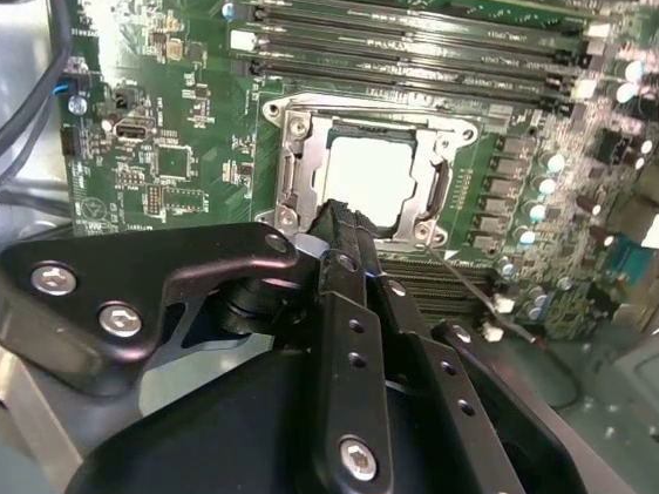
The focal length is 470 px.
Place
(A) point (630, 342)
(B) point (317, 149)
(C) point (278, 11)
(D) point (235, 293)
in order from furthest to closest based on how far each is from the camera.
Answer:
(A) point (630, 342), (B) point (317, 149), (C) point (278, 11), (D) point (235, 293)

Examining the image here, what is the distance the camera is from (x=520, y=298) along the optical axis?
0.906 feet

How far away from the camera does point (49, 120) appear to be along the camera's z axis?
21.9 centimetres

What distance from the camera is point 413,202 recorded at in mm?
234

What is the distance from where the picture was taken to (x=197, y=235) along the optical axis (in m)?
0.10

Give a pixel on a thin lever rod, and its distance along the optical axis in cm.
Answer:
(508, 322), 26.4 cm

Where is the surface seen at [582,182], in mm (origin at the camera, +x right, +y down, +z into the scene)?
(130, -33, 245)

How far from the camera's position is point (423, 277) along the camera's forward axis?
26.1cm

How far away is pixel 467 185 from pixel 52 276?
20.8 cm

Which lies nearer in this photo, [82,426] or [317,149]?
[82,426]

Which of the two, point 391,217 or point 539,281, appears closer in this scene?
point 391,217

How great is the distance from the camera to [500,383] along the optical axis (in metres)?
0.10

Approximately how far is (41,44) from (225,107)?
0.09 meters

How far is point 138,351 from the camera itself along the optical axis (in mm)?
66

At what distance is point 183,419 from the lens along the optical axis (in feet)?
0.21

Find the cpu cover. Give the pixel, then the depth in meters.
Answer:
(291, 167), 0.221 meters

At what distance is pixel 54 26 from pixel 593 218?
274mm

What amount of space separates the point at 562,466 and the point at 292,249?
2.91 inches

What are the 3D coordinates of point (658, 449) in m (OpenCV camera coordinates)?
(0.146, 0.090, 0.208)
